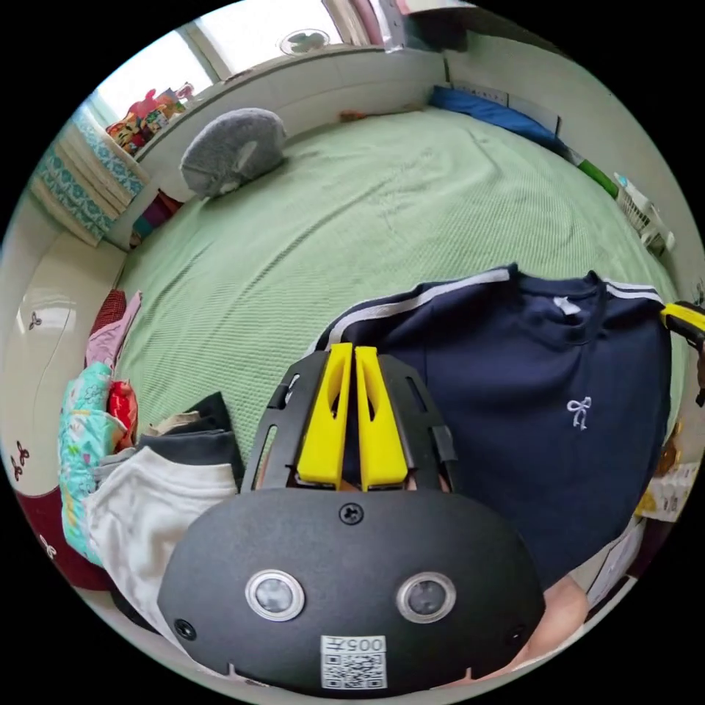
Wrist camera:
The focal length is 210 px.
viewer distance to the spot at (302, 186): 38.7 cm
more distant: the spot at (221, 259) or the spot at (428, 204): The spot at (221, 259)
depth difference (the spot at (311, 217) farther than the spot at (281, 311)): 6.0 cm
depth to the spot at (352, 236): 28.3 cm
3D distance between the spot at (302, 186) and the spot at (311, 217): 17.0 cm
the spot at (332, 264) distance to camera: 27.3 cm
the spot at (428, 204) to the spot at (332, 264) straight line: 19.4 cm
